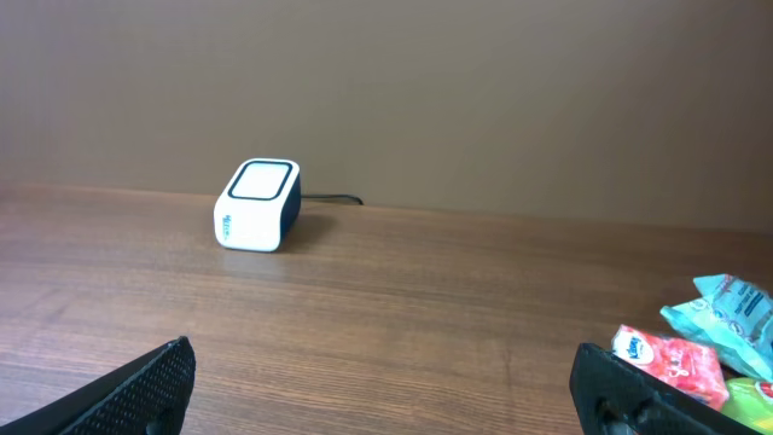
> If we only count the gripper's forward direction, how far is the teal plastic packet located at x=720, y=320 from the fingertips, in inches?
approximately 7.6 in
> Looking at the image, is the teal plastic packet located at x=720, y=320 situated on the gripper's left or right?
right
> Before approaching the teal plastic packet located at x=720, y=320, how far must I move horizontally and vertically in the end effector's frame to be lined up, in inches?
11.2 in to the right and 5.7 in down
